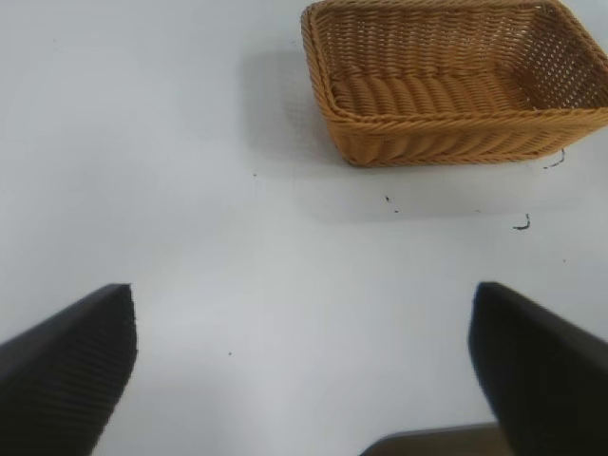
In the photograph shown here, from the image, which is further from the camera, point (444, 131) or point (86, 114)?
point (86, 114)

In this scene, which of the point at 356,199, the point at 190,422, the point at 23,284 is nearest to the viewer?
the point at 190,422

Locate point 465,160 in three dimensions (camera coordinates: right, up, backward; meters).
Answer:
(0.137, 0.049, -0.436)

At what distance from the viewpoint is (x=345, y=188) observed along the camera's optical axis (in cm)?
42.0

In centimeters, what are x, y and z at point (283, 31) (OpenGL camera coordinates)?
(-3.0, 20.5, -55.0)

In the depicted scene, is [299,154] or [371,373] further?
[299,154]

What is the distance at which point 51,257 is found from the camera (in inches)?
14.37

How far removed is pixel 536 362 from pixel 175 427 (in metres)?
0.260

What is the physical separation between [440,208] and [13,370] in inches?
14.55

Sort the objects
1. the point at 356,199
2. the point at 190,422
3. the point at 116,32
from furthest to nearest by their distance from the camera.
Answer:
the point at 116,32
the point at 356,199
the point at 190,422

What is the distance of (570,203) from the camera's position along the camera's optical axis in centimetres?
42.4

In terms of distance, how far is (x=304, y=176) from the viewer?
42.6 centimetres

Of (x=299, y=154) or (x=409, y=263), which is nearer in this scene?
(x=409, y=263)

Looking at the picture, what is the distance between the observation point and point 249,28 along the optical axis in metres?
0.550

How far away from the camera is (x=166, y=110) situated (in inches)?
18.33

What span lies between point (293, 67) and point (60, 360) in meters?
0.464

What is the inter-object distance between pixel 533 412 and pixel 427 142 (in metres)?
0.311

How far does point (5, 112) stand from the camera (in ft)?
1.481

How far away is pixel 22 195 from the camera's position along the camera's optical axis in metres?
0.398

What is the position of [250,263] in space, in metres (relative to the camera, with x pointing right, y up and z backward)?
(-0.045, -0.036, -0.371)

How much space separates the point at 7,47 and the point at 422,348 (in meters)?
0.494

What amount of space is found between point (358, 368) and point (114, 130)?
0.299 m

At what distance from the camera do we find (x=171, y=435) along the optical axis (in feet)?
0.973
